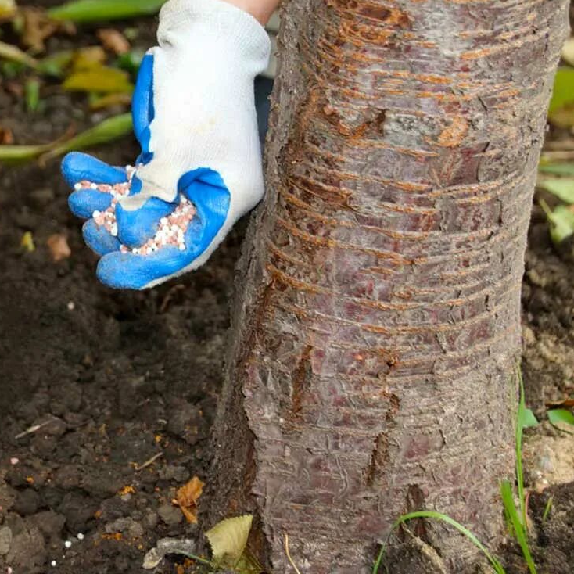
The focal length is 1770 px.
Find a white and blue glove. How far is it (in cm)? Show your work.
Position in the image: (178, 149)
Edge pixels: (127, 287), (231, 5)
Size in pixels = sqrt((231 - 127)^2 + (287 - 5)^2) = 301 px
Physical size ≈ 17.8 cm
Depth = focal length * physical size / size in pixels = 1770 * 17.8 / 301 = 104.7 cm
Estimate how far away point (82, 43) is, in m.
1.728
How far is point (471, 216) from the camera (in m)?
0.937
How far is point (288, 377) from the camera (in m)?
0.993
